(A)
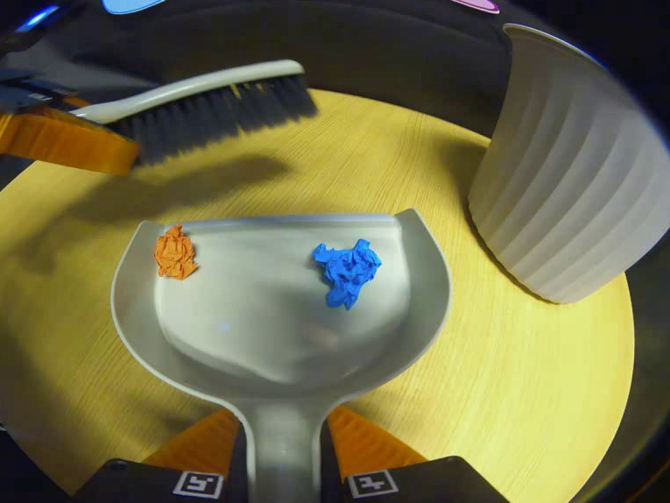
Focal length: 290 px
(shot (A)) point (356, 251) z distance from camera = 18.1 cm
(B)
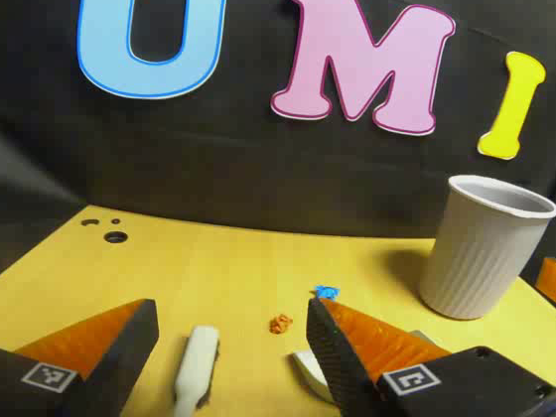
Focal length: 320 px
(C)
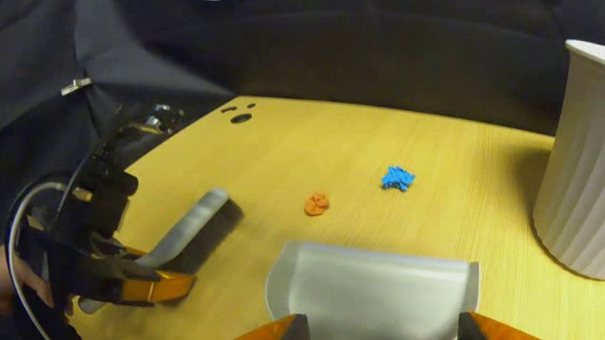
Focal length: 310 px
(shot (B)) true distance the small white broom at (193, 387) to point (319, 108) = 52.2 cm
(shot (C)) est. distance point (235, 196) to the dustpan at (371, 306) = 28.2 cm
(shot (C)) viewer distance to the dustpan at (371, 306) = 25.6 cm
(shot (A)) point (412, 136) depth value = 36.4 cm
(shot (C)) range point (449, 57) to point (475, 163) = 22.3 cm
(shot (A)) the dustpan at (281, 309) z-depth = 16.3 cm
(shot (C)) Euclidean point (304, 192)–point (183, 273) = 21.2 cm
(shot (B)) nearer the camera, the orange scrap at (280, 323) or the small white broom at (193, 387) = the small white broom
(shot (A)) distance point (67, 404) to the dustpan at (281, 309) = 18.6 cm
